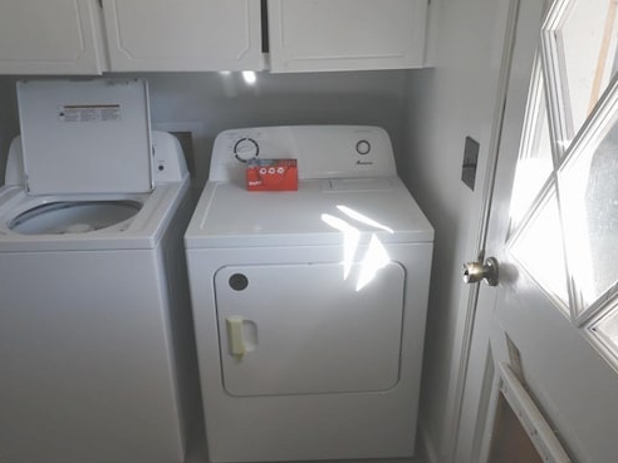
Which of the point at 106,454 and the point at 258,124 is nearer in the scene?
the point at 106,454

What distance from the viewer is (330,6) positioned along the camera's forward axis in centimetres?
157

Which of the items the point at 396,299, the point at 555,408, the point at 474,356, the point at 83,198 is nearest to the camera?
the point at 555,408

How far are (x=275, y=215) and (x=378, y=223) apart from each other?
32 centimetres

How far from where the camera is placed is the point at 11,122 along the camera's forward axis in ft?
6.64

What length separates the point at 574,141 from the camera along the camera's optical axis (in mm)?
825

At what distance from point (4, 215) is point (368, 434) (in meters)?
1.46

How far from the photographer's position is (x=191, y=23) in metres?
1.57

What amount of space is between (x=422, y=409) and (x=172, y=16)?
1641 millimetres

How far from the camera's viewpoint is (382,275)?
1536 mm

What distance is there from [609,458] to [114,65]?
63.2 inches

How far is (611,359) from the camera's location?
28.9 inches

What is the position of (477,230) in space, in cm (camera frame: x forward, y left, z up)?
(125, -41, 0)

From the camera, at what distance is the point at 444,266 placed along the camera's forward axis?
64.5 inches

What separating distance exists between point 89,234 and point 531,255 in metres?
1.17

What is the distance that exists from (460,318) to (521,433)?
406mm

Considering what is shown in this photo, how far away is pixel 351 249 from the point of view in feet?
4.90

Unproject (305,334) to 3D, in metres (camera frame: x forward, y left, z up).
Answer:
(1.60, 0.01, -0.32)

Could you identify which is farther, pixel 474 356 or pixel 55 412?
pixel 55 412

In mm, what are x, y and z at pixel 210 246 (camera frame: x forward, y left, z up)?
(1467, 284, -43)

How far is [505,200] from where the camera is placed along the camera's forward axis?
3.56 ft

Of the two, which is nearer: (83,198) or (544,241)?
(544,241)

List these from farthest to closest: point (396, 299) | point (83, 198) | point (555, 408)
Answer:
point (83, 198) → point (396, 299) → point (555, 408)
